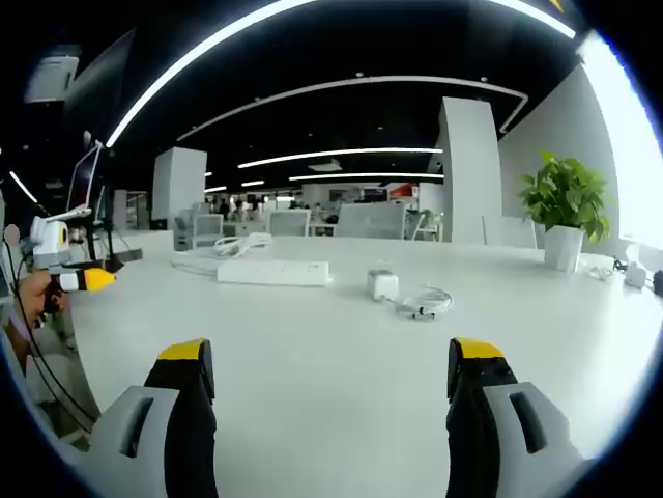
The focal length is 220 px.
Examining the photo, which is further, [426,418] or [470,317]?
[470,317]

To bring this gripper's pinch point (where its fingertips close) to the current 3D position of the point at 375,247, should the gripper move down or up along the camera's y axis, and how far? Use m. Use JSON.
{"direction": "up", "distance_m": 0.055}

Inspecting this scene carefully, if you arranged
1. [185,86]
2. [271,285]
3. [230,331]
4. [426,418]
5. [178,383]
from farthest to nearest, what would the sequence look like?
[185,86], [271,285], [230,331], [426,418], [178,383]

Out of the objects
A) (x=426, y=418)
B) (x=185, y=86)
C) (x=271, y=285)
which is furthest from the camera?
(x=185, y=86)

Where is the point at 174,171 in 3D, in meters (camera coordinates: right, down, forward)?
(-3.640, -1.757, 3.891)

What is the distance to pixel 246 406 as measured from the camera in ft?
0.370

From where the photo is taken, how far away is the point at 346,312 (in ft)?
0.898

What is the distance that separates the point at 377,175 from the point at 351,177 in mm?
608

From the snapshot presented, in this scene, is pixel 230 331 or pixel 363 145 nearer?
pixel 230 331

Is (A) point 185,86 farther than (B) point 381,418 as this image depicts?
Yes

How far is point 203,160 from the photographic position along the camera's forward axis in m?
4.564

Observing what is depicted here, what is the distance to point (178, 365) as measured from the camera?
67 millimetres

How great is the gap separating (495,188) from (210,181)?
644.3 cm

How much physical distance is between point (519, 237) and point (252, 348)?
5.386 ft

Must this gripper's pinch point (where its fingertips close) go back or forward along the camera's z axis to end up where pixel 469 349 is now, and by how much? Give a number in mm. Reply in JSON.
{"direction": "back", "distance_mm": 45}

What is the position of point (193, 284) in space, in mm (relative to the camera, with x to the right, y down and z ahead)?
(-268, 72, 359)

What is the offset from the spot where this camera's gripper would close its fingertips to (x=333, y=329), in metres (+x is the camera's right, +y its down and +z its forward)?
(-0.009, 0.036, 0.104)

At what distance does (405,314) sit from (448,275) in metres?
0.228

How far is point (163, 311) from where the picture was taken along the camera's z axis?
233mm

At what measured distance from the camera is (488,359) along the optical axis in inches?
2.81

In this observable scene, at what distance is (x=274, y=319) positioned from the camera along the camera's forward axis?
254 millimetres

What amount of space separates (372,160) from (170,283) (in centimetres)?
505.7

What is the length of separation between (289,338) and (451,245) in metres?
0.856

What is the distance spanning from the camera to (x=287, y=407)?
0.384 ft

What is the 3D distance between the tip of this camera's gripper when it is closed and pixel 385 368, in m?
0.066

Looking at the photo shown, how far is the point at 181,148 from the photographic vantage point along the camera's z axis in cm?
395.8

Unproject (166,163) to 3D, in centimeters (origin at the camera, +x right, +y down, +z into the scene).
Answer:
(-395.1, -201.0, 383.6)
